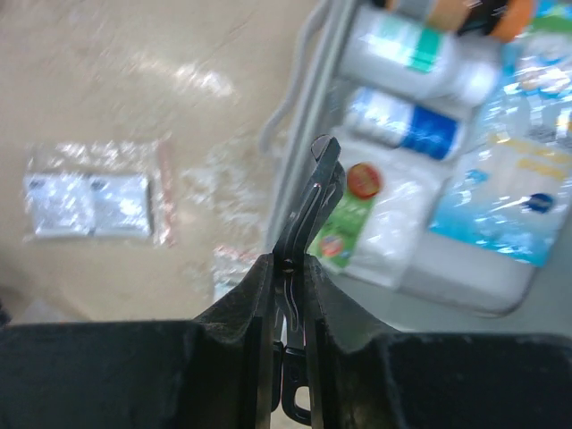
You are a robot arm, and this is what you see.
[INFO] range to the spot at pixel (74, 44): 10.8 in
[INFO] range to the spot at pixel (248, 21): 10.5 in
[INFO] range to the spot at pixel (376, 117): 9.4 in
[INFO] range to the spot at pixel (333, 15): 7.4 in
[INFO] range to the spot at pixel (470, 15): 8.6 in
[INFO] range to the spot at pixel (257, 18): 10.4 in
